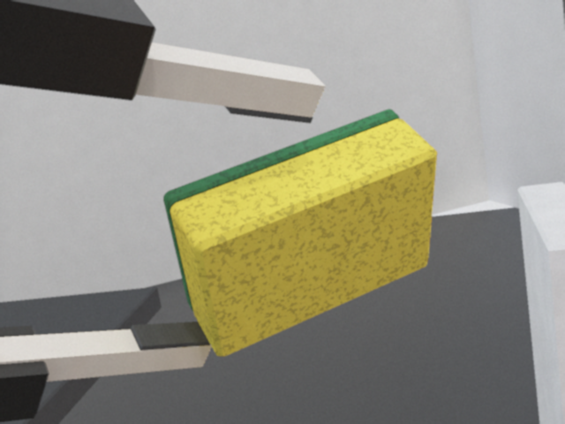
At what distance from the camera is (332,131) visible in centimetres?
27.9

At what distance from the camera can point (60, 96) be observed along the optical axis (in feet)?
11.779

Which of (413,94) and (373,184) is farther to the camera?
(413,94)

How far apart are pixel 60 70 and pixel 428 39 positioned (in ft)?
13.578

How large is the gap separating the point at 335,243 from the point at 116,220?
3590 millimetres

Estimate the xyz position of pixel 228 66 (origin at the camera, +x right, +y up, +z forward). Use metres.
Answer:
(-0.015, 0.041, 0.221)

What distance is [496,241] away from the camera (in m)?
3.671

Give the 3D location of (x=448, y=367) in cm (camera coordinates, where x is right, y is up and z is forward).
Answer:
(52.8, -49.4, 248.3)

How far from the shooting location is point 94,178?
12.137 ft

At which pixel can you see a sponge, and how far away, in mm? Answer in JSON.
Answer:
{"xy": [303, 228], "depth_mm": 258}

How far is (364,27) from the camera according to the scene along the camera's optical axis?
4.017 m

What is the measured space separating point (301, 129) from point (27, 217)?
55.47 inches

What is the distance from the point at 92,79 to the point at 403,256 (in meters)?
0.146

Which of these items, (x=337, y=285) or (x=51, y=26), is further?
(x=337, y=285)

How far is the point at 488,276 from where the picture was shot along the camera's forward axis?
10.577ft

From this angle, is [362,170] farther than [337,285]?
No

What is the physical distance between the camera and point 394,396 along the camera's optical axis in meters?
2.352

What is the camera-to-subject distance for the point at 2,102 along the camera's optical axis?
11.526ft
